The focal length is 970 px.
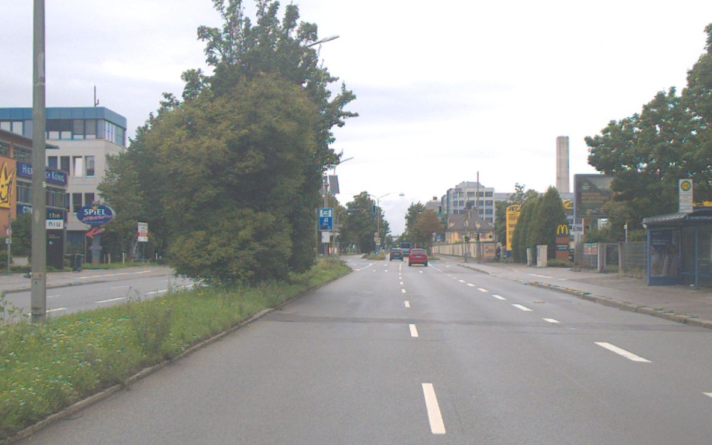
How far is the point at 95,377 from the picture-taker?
939cm

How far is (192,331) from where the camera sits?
48.1 feet

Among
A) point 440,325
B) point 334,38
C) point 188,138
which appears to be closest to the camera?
point 440,325

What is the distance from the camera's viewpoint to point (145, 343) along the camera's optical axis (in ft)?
39.0

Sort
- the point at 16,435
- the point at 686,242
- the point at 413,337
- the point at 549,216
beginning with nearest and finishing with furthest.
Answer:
the point at 16,435 < the point at 413,337 < the point at 686,242 < the point at 549,216

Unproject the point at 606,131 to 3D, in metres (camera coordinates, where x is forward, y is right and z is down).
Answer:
(46.24, 11.88, -4.13)

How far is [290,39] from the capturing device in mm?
29241

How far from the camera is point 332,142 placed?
32.5 meters

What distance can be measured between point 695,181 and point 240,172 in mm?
20479

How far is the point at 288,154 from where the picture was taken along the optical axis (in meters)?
26.2

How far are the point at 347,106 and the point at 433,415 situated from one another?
1026 inches

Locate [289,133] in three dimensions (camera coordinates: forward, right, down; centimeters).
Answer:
(2513, -172, -218)

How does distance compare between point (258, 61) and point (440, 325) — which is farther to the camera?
point (258, 61)

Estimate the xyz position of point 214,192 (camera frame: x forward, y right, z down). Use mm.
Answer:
(25101, -3650, -750)

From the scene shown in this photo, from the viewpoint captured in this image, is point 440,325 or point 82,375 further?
point 440,325

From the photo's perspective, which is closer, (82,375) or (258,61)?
(82,375)

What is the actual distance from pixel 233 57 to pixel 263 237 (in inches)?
217

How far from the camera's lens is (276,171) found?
90.2ft

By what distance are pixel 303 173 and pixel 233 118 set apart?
277 cm

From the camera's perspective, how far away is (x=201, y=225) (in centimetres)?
2571

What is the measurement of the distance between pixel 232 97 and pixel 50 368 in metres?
20.0

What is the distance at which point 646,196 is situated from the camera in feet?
149

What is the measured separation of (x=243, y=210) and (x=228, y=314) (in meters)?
9.19
